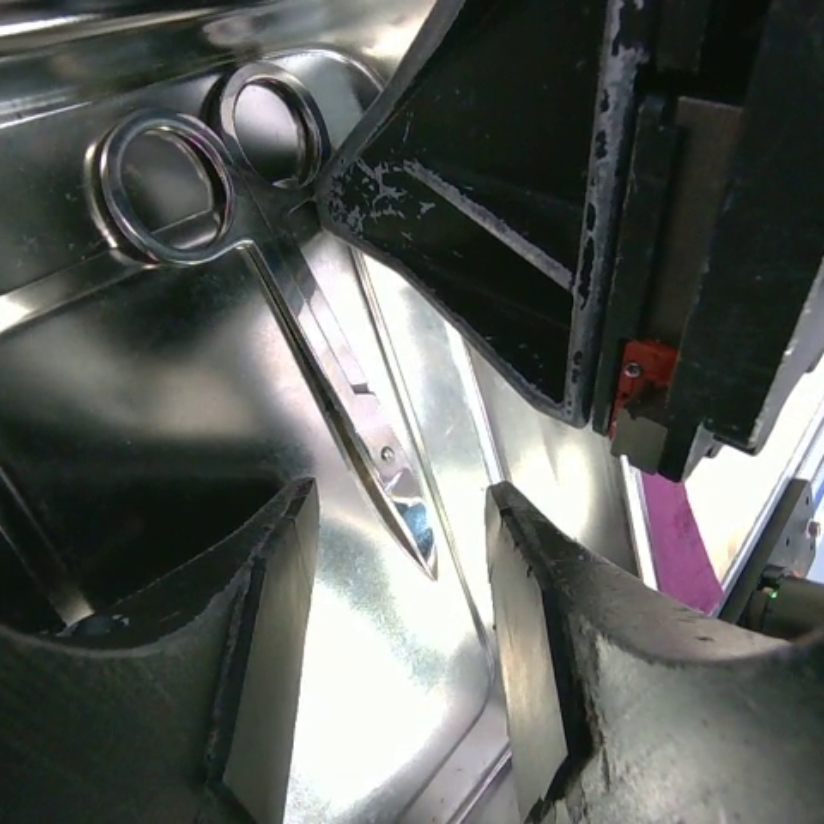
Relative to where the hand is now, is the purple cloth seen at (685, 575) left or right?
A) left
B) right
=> B) right
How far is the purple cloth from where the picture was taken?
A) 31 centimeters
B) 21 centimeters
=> A) 31 centimeters
